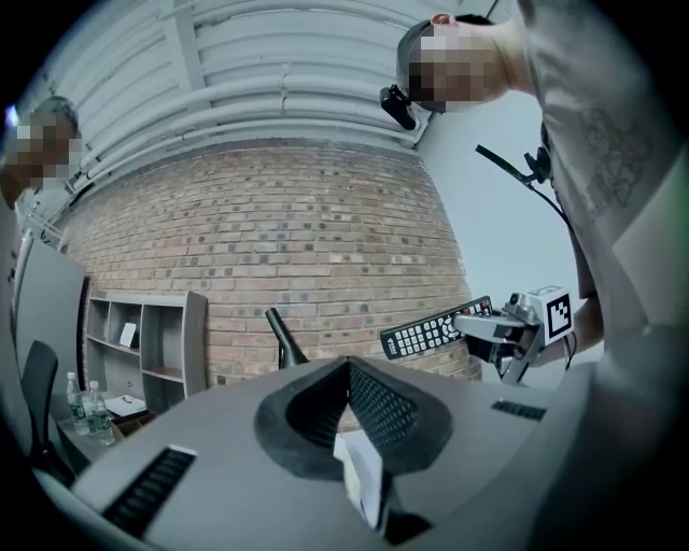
Measure how far point (216, 226) and point (211, 373) are from each other. (in cm) Return JSON.
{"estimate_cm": 67.7}

Measure how far point (473, 187) and point (259, 230) are from each other. (in cm) Return JSON.
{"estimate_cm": 124.5}

Measure how far point (430, 177) and point (226, 344) are from each other. (in cm) Return JSON.
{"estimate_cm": 167.9}

ok so point (265, 217) and point (430, 177), which one is further away from the camera in this shot
Return JSON.
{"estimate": "point (430, 177)"}

Where along the depth axis is point (211, 373), counting from the camera (cm)? Return JSON.
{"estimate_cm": 48.4}

What depth does the camera see point (216, 226) at (cm)? Return JSON.
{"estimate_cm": 67.1}

Identify the one closer to the camera: point (226, 344) or point (259, 230). Return JSON.
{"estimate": "point (226, 344)"}

